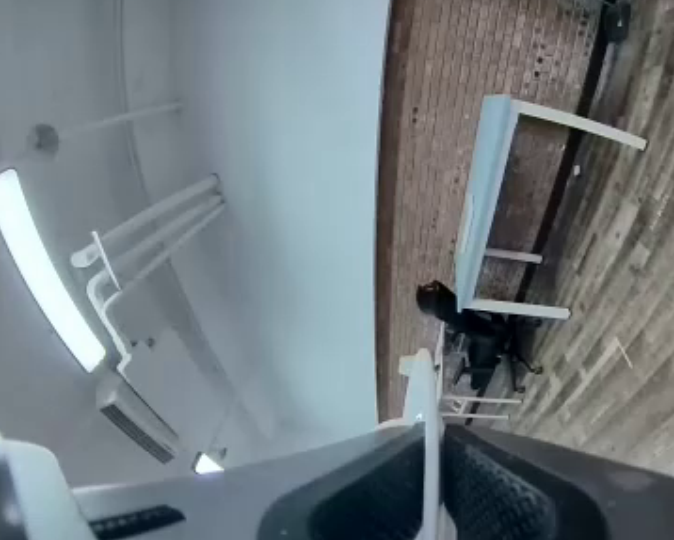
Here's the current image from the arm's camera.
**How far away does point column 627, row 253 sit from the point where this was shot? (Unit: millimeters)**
917 millimeters

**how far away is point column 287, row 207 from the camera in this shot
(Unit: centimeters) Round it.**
250 centimeters

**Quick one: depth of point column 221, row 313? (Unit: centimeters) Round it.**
336 centimeters

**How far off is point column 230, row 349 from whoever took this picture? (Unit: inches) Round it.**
140 inches

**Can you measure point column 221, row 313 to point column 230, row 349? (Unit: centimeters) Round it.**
51 centimeters

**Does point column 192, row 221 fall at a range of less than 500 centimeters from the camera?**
Yep

